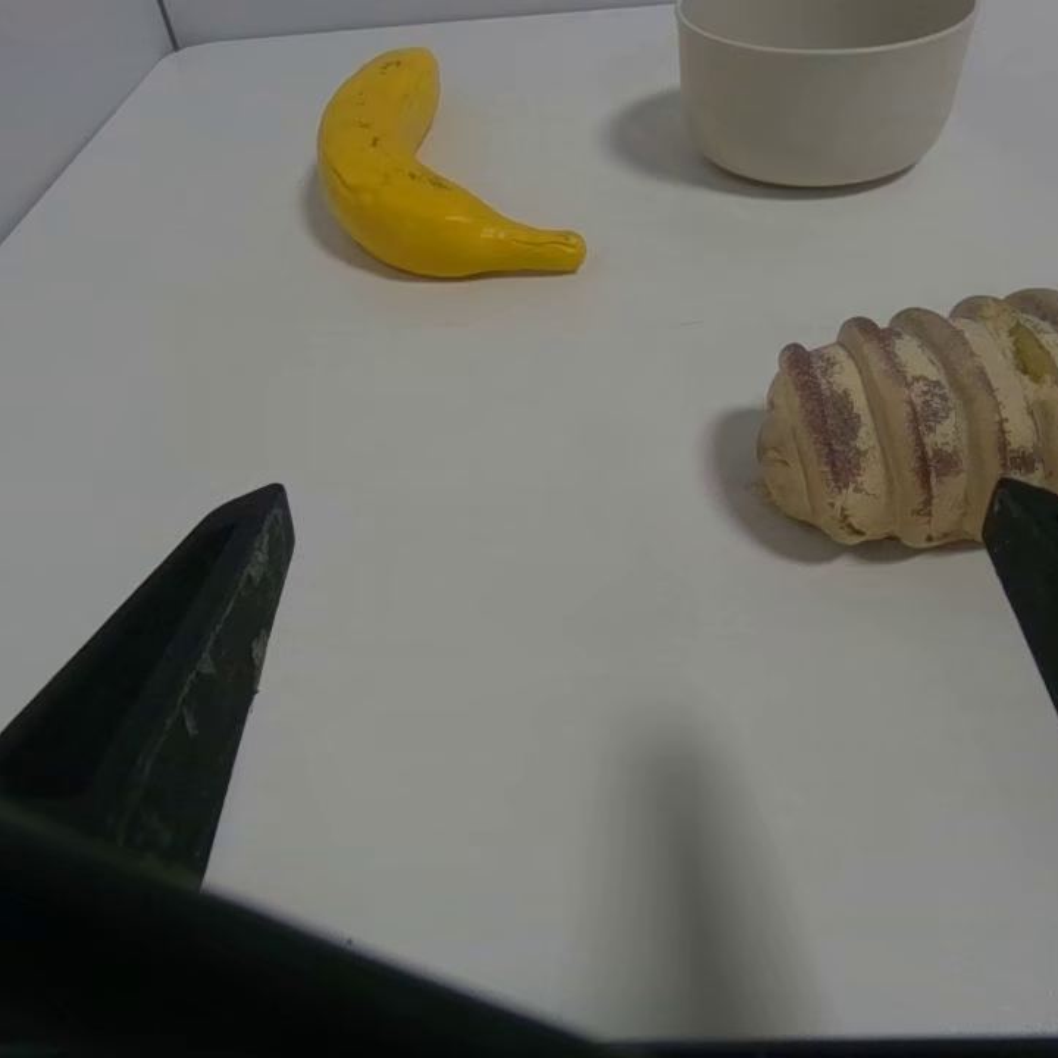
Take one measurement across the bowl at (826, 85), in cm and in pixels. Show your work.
Actual span ≈ 10.1 cm
Edge pixels: (682, 94), (955, 94)
Span in the image = 955 − 682 = 273 px
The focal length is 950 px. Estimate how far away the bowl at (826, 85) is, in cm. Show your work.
Distance from the camera = focal length × actual span ÷ span in the image = 950 × 10.1 ÷ 273 = 35.1 cm
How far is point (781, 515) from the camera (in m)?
0.248
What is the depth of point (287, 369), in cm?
31.5
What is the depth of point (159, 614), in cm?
8.9
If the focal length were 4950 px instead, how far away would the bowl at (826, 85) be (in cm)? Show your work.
Distance from the camera = focal length × actual span ÷ span in the image = 4950 × 10.1 ÷ 273 = 183.1 cm
